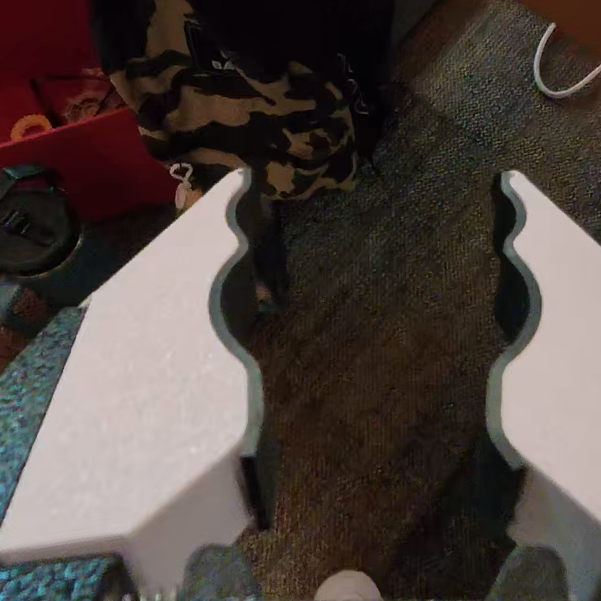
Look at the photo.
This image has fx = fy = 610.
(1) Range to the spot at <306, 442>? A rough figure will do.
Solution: 86 centimeters.
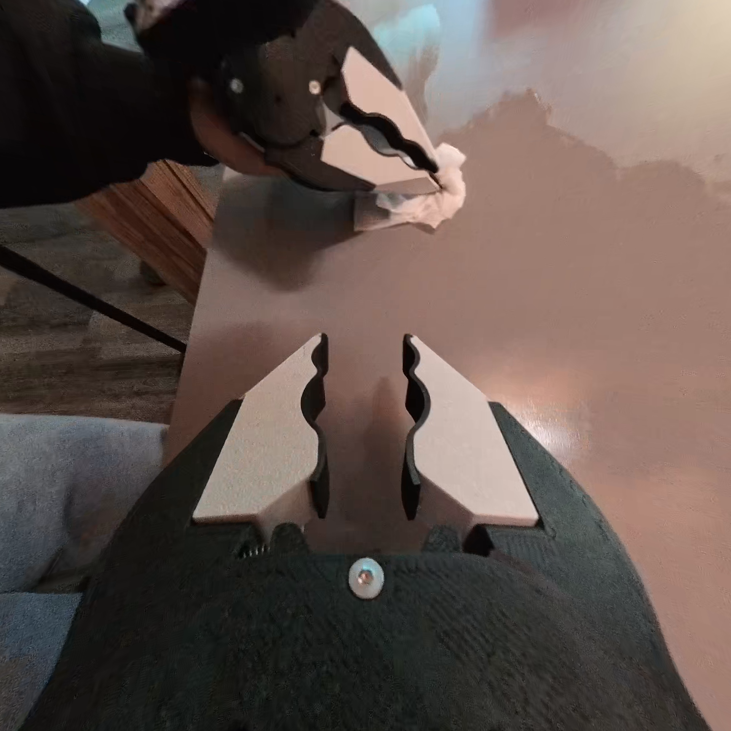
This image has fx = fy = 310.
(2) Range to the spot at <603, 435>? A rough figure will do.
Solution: 17 centimeters.
